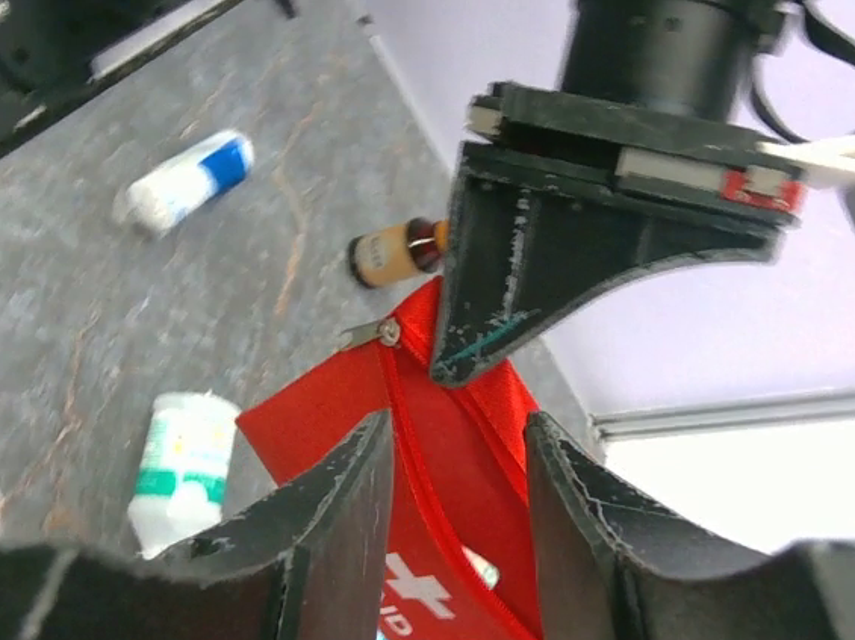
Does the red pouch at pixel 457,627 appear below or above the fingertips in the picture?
below

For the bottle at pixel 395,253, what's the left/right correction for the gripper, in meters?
left: 0.052 m

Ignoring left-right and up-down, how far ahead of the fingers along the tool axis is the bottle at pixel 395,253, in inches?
11.4 in

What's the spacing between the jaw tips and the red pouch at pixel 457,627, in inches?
6.3 in

